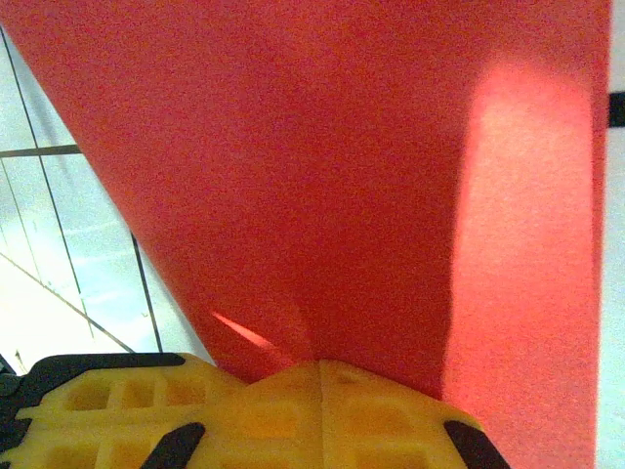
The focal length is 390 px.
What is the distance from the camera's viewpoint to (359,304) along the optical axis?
0.248 ft

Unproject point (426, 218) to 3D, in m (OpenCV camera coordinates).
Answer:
(0.018, -0.003, 0.060)

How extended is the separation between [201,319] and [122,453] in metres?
0.046

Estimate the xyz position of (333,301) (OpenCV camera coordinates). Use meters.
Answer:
(0.004, 0.013, 0.080)

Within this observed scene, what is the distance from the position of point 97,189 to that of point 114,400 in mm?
99

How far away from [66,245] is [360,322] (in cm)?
20.8

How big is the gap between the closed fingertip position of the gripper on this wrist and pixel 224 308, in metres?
0.037

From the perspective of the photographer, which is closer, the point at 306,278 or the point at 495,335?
the point at 495,335

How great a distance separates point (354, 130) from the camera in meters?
0.063

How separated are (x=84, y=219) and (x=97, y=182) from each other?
0.114 ft

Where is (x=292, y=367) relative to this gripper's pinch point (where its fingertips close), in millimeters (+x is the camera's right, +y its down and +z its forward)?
(-6, -6, -8)

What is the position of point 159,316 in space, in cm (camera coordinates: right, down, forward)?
(-6.1, 3.1, 15.4)

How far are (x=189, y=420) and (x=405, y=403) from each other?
0.038 metres

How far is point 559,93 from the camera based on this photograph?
45 mm

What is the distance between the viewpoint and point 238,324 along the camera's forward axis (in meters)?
0.111

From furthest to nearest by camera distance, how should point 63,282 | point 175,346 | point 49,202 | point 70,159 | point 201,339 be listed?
point 63,282, point 49,202, point 70,159, point 175,346, point 201,339

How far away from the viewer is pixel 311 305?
0.086 meters

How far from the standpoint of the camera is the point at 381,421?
0.070 m

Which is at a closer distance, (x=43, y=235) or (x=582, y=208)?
(x=582, y=208)

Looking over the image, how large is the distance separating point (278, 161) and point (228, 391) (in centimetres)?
6.6

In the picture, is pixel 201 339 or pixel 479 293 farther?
pixel 201 339

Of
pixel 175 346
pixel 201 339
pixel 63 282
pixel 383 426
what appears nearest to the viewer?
pixel 383 426

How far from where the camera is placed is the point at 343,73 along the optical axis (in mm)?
59

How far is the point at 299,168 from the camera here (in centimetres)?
7.4

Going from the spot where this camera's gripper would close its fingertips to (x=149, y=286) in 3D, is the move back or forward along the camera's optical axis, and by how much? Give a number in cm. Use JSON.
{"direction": "forward", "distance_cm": 6.0}

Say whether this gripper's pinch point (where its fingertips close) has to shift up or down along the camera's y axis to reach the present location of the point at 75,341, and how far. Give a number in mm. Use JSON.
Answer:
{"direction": "down", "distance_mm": 40}

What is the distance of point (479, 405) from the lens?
0.067 m
